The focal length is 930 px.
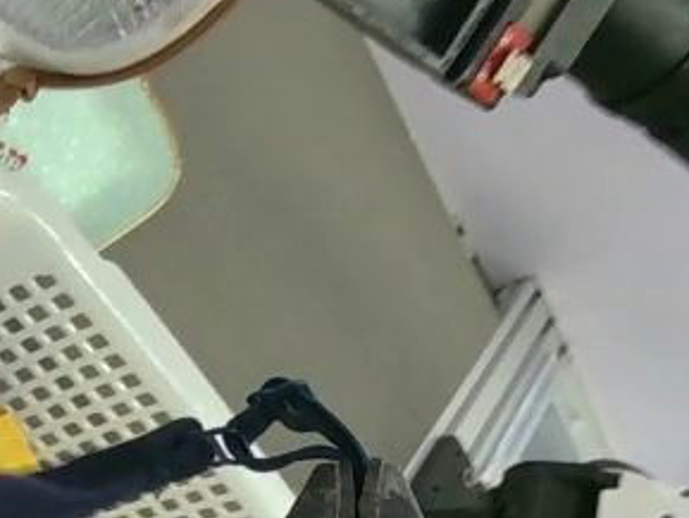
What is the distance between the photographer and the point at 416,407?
663 mm

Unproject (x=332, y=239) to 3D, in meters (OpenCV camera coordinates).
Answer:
(-0.008, -0.012, 0.633)

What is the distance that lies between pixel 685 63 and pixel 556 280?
1.908ft

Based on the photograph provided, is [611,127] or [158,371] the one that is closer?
[158,371]

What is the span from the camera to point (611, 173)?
2.470 ft

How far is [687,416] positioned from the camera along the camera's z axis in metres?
0.843

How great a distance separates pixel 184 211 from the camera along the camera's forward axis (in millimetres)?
534

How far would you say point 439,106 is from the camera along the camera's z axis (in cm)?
76.8

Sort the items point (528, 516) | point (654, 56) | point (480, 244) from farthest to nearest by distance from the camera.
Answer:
point (480, 244), point (528, 516), point (654, 56)

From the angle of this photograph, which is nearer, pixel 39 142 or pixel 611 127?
pixel 39 142

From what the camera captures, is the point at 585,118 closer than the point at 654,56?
No

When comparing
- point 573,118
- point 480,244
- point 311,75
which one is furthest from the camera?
point 480,244

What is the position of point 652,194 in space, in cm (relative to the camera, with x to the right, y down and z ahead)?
(24.4, -5.0, 74.7)

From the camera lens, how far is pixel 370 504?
0.118m

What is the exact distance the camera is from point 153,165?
1.625 ft

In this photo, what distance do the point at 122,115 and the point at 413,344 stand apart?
0.282m

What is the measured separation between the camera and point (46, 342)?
0.363m

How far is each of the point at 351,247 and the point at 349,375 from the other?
92 mm

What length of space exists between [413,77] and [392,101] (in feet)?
0.116

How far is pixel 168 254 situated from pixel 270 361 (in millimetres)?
93

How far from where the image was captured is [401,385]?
0.656m

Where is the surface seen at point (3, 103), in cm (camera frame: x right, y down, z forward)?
(-9.8, -4.4, 27.6)

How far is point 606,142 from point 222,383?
0.384m
